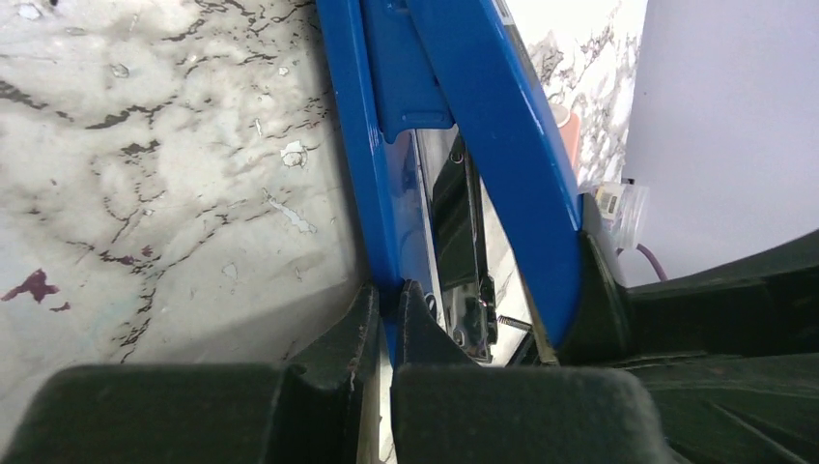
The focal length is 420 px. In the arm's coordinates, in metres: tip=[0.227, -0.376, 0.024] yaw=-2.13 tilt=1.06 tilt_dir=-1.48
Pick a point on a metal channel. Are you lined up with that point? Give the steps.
Metal channel: pixel (462, 253)
Where the gripper would land, going straight down: (369, 282)
Gap right in the picture ≈ 0.018 m
Gap up in the picture ≈ 0.011 m
Picture right, in the arm's axes = (cos(yaw), sin(yaw)) = (cos(-2.13), sin(-2.13)) = (-0.531, -0.848)
Picture up, in the arm's axes = (-sin(yaw), cos(yaw)) = (0.848, -0.531)
Move = gap right × picture right + gap up × picture up = 0.018 × (-0.531, -0.848) + 0.011 × (0.848, -0.531) = (0.000, -0.021) m
Target = tip + move = (0.227, -0.376) + (0.000, -0.021) = (0.227, -0.397) m
Distance to move = √(0.000² + (-0.021)²) = 0.021 m
Lined up (within 0.02 m)? 0.021 ≥ 0.02, so no
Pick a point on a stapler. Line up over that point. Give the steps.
Stapler: pixel (483, 126)
Where the gripper would land, going straight down: (369, 282)
Gap right in the picture ≈ -0.001 m
Gap up in the picture ≈ 0.057 m
Picture right, in the arm's axes = (cos(yaw), sin(yaw)) = (cos(-2.13), sin(-2.13)) = (-0.531, -0.848)
Picture up, in the arm's axes = (-sin(yaw), cos(yaw)) = (0.848, -0.531)
Move = gap right × picture right + gap up × picture up = -0.001 × (-0.531, -0.848) + 0.057 × (0.848, -0.531) = (0.049, -0.029) m
Target = tip + move = (0.227, -0.376) + (0.049, -0.029) = (0.276, -0.405) m
Distance to move = √(0.049² + (-0.029)²) = 0.057 m
Lined up before moving (within 0.02 m)? 0.057 ≥ 0.02, so no
